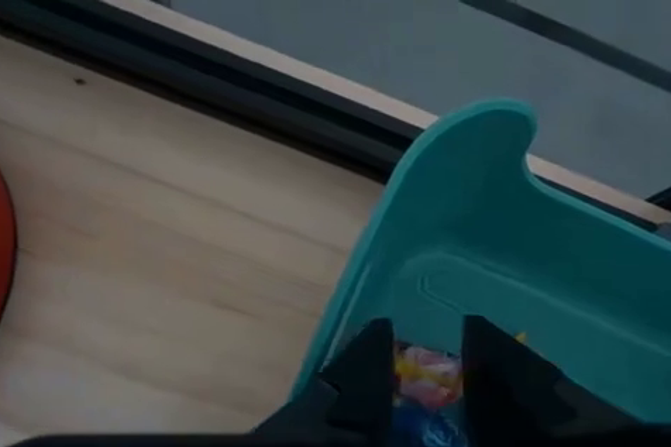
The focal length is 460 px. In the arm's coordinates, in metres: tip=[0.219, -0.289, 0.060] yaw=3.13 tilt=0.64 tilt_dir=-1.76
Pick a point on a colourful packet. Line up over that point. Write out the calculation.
Colourful packet: pixel (425, 388)
Spot straight below the gripper: (375, 353)
Error right in the image ≈ 0.015 m
Error up in the image ≈ -0.013 m
Image right, in the arm's axes = (cos(yaw), sin(yaw)) = (cos(3.13), sin(3.13)) = (-1.000, 0.012)
Image up, in the arm's axes = (-sin(yaw), cos(yaw)) = (-0.012, -1.000)
Move = error right * image right + error up * image up = 0.015 * (-1.000, 0.012) + (-0.013) * (-0.012, -1.000) = (-0.015, 0.013) m
Goal = tip + move = (0.219, -0.289) + (-0.015, 0.013) = (0.204, -0.276) m
Distance to move = sqrt((-0.015)^2 + 0.013^2) = 0.01985 m
Already lined up (within 0.02 m)? 0.01985 < 0.02, so yes
